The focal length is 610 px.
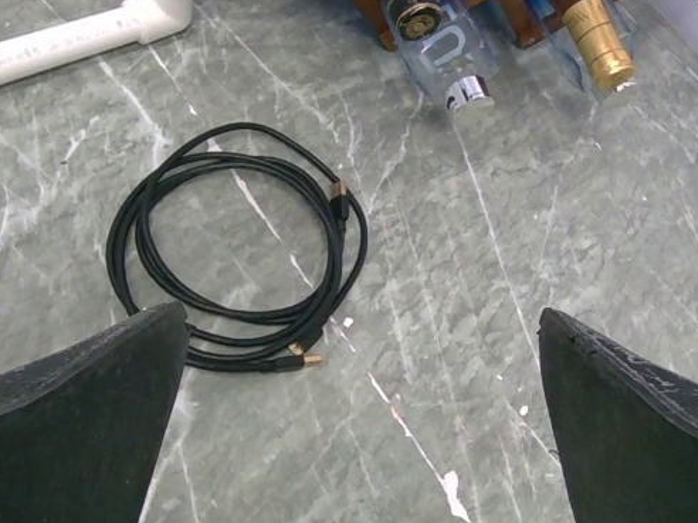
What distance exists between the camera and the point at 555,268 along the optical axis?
50.3 centimetres

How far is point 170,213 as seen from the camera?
0.43 metres

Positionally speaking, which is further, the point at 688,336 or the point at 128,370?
the point at 688,336

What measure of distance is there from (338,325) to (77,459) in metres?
0.33

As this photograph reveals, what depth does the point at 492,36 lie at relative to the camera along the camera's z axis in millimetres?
612

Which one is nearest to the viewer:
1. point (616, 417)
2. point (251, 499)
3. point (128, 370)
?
point (616, 417)

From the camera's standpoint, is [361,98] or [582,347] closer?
[582,347]

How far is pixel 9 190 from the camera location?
40.3 centimetres

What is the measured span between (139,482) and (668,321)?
501 millimetres

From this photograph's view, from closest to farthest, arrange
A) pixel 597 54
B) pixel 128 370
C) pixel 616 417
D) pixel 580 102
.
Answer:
pixel 616 417 → pixel 128 370 → pixel 597 54 → pixel 580 102

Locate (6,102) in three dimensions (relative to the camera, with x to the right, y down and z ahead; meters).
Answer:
(-0.234, -0.109, 0.429)

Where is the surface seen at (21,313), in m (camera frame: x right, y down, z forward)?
(-0.193, 0.031, 0.373)

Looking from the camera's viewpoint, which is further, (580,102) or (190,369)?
(580,102)

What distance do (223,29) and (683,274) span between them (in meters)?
0.46

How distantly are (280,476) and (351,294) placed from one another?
0.13 m

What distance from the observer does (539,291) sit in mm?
488

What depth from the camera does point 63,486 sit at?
9.7cm

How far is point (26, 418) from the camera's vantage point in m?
0.09

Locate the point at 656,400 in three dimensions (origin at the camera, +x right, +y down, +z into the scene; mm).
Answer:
(45, 20, 87)

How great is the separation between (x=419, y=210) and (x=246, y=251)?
0.473 ft

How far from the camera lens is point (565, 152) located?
56.8 centimetres

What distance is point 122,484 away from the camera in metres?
0.12

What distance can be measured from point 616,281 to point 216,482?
0.36 m
